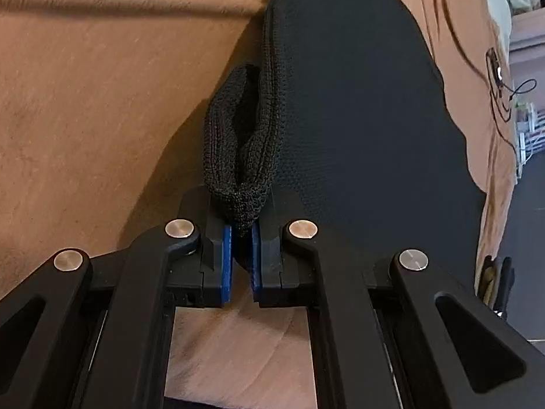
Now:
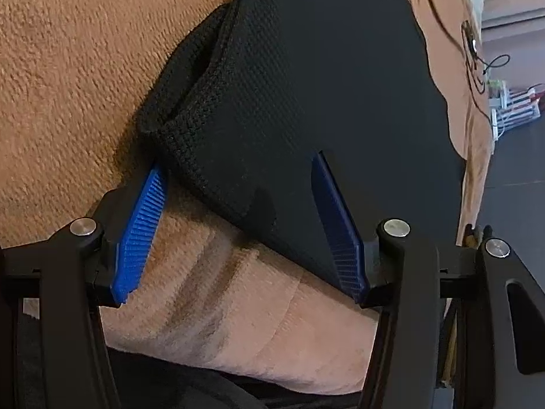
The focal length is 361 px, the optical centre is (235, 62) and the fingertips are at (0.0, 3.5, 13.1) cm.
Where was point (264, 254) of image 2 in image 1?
[247, 309]
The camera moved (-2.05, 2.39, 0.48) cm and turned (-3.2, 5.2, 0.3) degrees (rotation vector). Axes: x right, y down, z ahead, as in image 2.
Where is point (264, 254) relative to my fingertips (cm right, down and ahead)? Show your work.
Same point in image 1: (247, 309)
Lens distortion: large, but it mostly cancels out here
With the camera's turn undone = (247, 309) rotated by (3.2, -5.2, -0.3) degrees = (216, 281)
Shift in x = 216 - 264 = -48 px
Pixels from centre = 216 - 235 = -19 px
Depth = (focal length × move right - pixels from centre × move ahead) / shift = (361 × (-2.05) - (-19) × 0.48) / (-48) = (-740.05 - (-9.12)) / (-48) = -730.93 / (-48) = 15.2 cm
Right of the camera ≈ 1.3 cm
Down from the camera ≈ 9.0 cm
From the fingertips = (right, down, depth) - fingertips = (1.3, 9.0, 15.2) - (0.0, 3.5, 13.1) = (1.3, 5.5, 2.1) cm
Between the fingers? no
